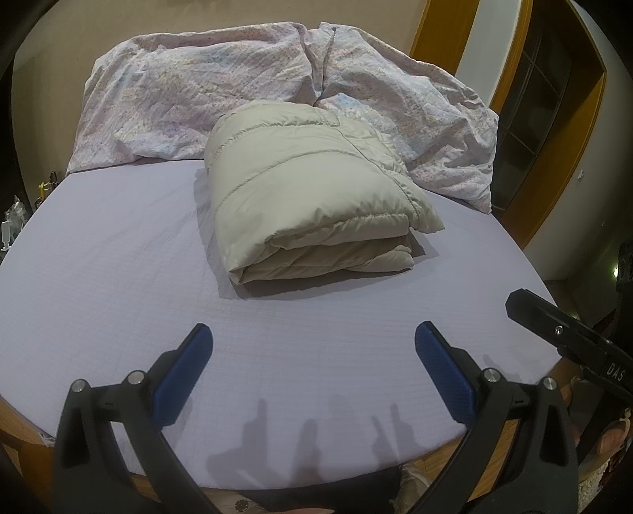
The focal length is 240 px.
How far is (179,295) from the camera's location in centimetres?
21.6

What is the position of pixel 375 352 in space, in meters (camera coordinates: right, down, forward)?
(0.060, 0.094, 0.226)

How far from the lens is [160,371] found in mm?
67

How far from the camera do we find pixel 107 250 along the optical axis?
0.727 feet

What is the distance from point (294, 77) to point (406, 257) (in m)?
0.417

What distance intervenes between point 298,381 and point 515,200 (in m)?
1.877

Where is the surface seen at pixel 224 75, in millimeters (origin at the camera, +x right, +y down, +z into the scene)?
(-178, -358, 351)

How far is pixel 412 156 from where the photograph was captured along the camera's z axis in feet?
1.671

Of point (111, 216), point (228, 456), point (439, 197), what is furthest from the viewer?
point (439, 197)

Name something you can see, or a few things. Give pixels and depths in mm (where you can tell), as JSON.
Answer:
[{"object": "bed", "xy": [99, 276]}, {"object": "folded beige jacket", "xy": [313, 197], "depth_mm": 211}, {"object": "duvet", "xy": [190, 106], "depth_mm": 356}]

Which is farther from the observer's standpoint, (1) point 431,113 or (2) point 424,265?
(1) point 431,113

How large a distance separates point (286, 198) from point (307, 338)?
0.430ft

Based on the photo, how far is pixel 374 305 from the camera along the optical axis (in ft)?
0.883

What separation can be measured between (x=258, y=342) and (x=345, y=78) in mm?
530

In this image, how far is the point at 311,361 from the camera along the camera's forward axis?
20.6cm

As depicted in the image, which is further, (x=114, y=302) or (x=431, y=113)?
(x=431, y=113)

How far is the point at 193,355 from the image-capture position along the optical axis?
8.7 cm

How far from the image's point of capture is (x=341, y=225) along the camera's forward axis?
0.219 m
